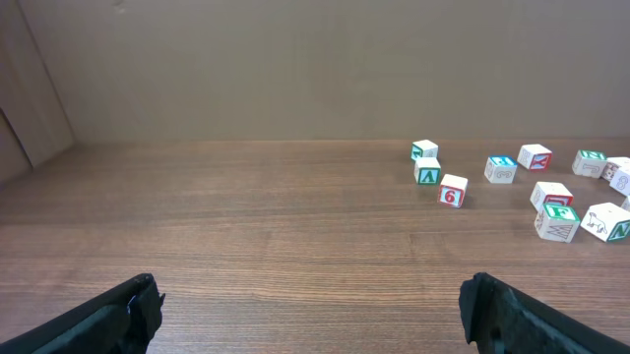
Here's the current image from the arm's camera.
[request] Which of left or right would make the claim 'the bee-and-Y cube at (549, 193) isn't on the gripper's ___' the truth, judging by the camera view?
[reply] left
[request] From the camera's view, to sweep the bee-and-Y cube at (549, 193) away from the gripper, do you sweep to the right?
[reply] yes
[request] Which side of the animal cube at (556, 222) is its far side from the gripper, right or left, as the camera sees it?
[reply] right
